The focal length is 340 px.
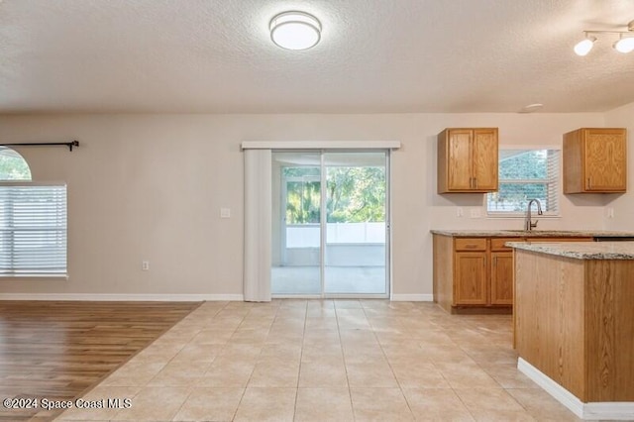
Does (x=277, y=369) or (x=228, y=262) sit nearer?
(x=277, y=369)

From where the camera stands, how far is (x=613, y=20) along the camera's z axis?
91.6 inches

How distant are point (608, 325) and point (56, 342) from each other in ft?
13.6

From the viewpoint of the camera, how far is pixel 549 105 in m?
4.15

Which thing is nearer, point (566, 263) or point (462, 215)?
point (566, 263)

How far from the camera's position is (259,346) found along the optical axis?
2.94 meters

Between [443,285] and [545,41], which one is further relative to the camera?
[443,285]

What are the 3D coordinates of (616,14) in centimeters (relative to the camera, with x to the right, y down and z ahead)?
(197, -129, 226)

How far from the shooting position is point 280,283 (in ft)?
15.2

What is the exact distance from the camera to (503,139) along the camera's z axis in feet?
14.6

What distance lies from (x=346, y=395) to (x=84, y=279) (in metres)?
4.03

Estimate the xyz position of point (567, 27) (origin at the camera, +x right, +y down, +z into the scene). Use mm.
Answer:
(1756, -1290, 2408)

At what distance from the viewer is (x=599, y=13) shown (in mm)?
2238

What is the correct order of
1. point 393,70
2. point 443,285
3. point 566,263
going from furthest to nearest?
1. point 443,285
2. point 393,70
3. point 566,263

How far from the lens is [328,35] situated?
2514 millimetres

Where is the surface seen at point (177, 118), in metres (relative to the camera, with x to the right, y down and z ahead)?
(-1.84, -1.22, 4.52)

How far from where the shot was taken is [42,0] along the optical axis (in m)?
2.13

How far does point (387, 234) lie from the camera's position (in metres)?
4.60

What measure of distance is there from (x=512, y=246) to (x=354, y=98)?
226cm

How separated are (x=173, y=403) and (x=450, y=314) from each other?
2.99 meters

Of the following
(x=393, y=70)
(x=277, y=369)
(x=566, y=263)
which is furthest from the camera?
(x=393, y=70)

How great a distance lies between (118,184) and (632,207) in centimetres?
637

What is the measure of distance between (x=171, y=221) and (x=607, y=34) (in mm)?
4736
